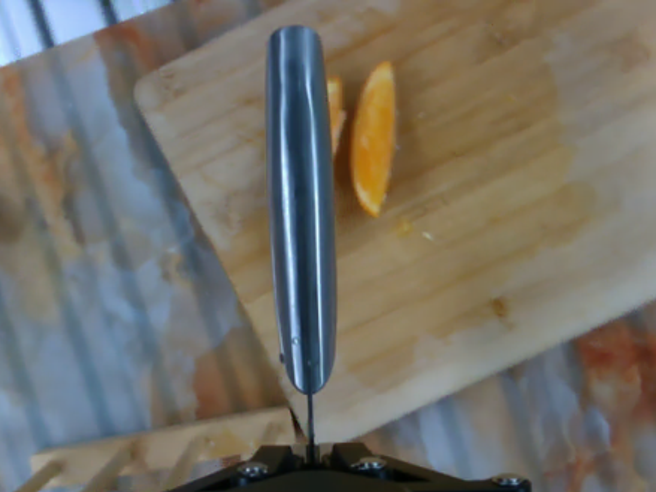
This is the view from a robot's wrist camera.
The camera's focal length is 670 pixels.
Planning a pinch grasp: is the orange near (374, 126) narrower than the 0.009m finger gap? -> nope
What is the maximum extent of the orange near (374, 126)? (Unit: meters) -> around 0.078m
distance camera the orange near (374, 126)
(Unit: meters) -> around 0.359m
